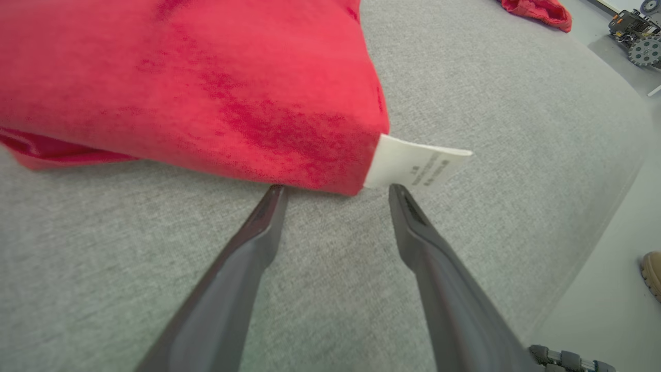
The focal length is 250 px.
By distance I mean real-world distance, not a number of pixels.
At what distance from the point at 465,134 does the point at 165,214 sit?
0.166 meters

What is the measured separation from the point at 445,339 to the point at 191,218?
89 mm

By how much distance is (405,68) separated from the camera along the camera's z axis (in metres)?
0.172

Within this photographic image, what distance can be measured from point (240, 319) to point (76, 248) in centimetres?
6.2

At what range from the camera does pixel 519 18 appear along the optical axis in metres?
0.315

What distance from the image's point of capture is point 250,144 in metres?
0.086

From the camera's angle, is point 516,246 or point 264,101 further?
point 516,246

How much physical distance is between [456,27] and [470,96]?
0.335ft

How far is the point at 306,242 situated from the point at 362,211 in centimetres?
2.9

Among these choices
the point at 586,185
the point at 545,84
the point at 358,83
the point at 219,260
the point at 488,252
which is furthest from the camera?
the point at 545,84

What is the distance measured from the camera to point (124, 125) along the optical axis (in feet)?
0.230

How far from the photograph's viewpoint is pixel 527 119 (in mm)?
189

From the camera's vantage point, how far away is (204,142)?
0.079m

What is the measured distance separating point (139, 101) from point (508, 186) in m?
0.184

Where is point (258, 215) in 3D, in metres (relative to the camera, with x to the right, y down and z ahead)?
(-0.024, 0.013, 0.086)

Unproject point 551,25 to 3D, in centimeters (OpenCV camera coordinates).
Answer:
(31.8, -21.6, 34.1)

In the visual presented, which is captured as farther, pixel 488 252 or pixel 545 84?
pixel 545 84

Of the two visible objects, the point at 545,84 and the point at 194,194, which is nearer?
the point at 194,194

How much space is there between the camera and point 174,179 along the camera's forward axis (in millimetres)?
96

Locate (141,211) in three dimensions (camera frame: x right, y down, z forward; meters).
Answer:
(-0.067, 0.013, 0.088)

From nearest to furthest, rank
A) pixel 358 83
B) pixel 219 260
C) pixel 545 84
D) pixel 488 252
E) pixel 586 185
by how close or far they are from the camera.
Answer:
pixel 219 260, pixel 358 83, pixel 488 252, pixel 586 185, pixel 545 84

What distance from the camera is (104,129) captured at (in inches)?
2.71

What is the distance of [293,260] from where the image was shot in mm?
96
